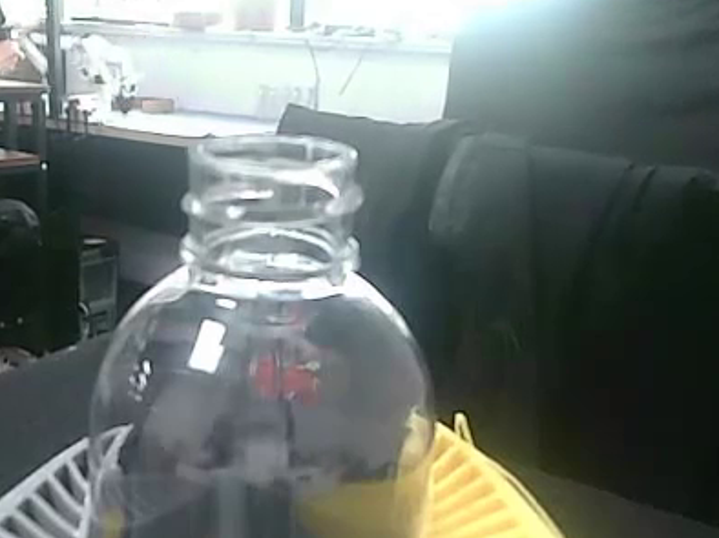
(1) Find the depth of the bottle at (261, 358).
Solution: 0.09 m
(2) I want to know how far the surface at (267, 88) is from the camera.
Solution: 2.15 m
(3) The surface at (218, 33) is how far from the camera?
Solution: 2.16 m
(4) Tell me the distance between the camera and the surface at (621, 183).
Solution: 0.59 m
(5) How far does the camera sit from the surface at (553, 128)?
Solution: 0.69 m
(6) I want to know how far the surface at (553, 128) is from the surface at (382, 61).
Solution: 1.49 m
(7) distance from camera to the surface at (508, 170)?
Solution: 0.60 m
(8) What distance is there between the surface at (130, 247) and the bottle at (261, 358)?
Solution: 1.95 m
